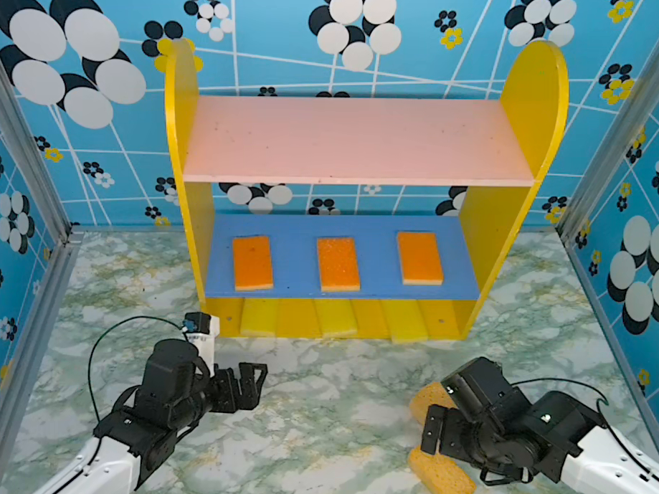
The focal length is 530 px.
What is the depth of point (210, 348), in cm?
76.3
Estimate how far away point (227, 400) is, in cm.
74.9
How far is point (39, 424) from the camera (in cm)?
93.8
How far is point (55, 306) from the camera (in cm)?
111.7
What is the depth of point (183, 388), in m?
0.665
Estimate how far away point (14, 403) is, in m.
0.980
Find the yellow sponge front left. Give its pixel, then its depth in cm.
(259, 317), 104.6 cm
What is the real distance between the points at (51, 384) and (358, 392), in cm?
57.2
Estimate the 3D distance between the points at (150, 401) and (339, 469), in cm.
38.7
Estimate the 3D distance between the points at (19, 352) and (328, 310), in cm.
64.0
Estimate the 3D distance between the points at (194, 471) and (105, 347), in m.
0.311
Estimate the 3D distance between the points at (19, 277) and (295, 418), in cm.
66.9
